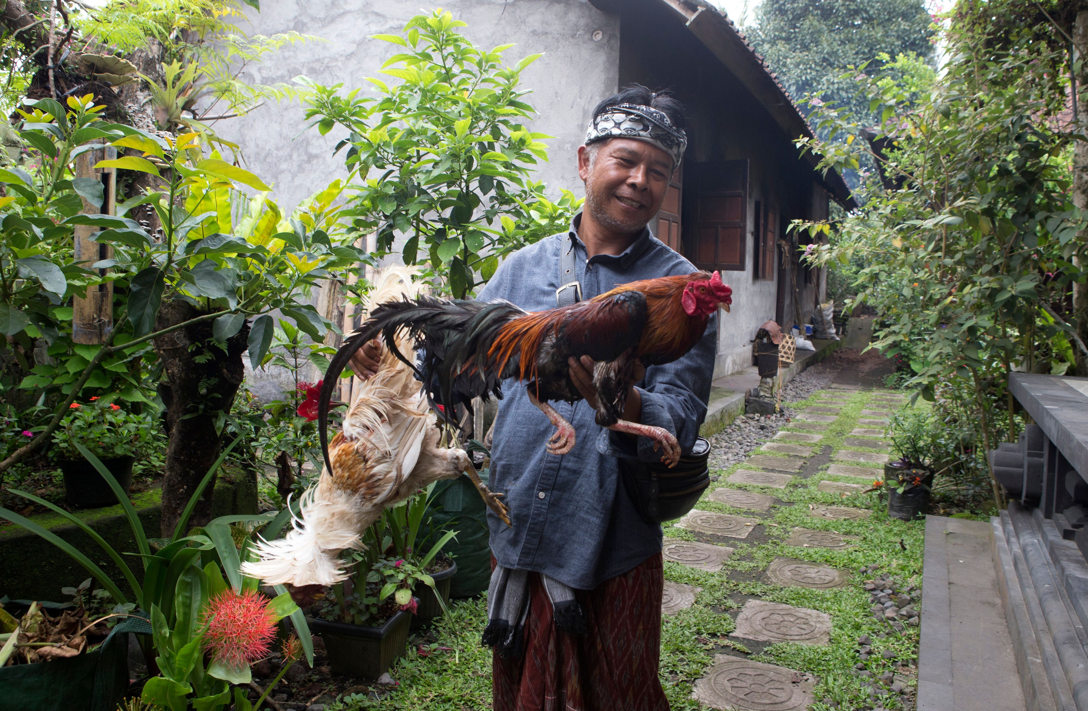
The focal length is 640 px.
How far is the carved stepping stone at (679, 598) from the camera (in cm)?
362.7
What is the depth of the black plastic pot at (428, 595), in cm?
323.6
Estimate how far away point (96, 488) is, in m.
3.00
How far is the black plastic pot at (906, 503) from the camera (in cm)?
488.3
